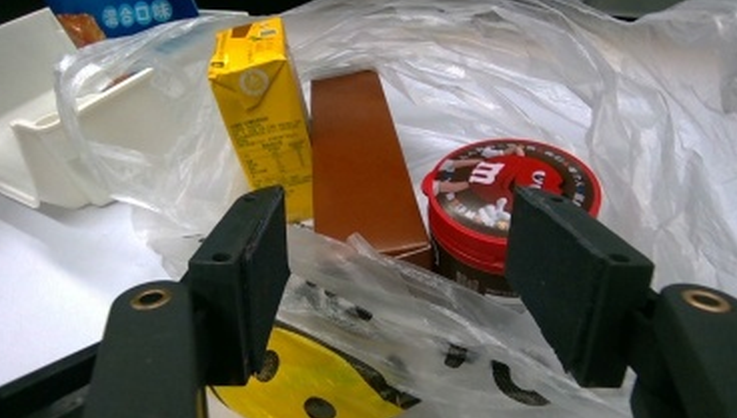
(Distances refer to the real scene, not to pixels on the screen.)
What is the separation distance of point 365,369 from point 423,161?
181 mm

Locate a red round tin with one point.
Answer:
(505,193)

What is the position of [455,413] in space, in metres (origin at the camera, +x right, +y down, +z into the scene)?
(0.032, 0.076, 0.163)

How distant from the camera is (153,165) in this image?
25.5 cm

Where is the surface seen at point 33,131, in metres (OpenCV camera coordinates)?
(-0.202, -0.047, 0.255)

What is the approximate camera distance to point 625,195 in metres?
0.176

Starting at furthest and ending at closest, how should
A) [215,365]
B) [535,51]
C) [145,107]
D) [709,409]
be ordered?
[145,107]
[535,51]
[215,365]
[709,409]

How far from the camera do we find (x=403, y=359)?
15.6 centimetres

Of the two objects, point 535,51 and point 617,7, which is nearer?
point 535,51

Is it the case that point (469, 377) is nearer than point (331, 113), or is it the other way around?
point (469, 377)

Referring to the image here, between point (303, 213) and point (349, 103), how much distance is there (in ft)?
0.247

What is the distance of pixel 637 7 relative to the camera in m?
1.432

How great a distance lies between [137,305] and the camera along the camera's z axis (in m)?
0.065

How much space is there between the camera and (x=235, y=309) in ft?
0.233

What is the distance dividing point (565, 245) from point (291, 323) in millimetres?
114

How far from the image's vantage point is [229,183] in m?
0.272

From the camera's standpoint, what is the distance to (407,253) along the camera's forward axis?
0.583 ft

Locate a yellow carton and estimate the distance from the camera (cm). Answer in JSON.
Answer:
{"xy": [263, 113], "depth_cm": 22.7}

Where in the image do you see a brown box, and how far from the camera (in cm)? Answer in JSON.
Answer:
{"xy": [361, 163], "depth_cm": 22.5}

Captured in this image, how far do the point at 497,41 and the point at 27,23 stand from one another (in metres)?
0.506
